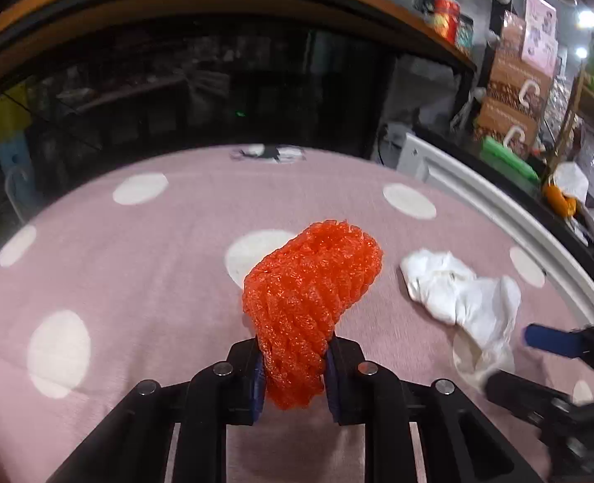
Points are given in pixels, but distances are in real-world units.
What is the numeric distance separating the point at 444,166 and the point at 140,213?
0.570 metres

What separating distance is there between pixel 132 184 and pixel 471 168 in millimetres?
617

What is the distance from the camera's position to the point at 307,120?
3.815 ft

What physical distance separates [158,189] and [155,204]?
0.103 ft

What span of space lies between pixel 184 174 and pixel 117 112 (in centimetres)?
105.4

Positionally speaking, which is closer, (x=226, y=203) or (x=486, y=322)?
(x=486, y=322)

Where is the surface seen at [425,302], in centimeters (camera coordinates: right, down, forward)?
(9.8, 4.6, 17.4)

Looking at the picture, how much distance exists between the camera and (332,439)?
0.105 m

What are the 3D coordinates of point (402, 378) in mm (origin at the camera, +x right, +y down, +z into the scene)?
(68, 86, 135)

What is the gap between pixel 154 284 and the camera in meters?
0.167

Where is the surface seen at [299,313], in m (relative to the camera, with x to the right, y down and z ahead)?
(0.001, 0.027, 0.095)

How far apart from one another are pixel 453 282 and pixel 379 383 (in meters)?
0.142

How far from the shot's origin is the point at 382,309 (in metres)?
0.175

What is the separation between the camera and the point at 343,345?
0.094 metres

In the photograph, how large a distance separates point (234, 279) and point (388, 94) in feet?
3.643

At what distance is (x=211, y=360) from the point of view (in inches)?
5.24

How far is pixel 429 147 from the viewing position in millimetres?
503

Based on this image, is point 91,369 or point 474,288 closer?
point 91,369

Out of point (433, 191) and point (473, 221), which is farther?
point (433, 191)

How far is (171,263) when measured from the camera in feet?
0.603

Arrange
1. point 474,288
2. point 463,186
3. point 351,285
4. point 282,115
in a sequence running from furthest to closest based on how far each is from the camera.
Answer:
point 282,115 > point 463,186 > point 474,288 > point 351,285

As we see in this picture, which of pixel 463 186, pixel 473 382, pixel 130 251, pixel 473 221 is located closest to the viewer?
pixel 473 382

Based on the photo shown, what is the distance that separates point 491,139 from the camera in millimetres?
515
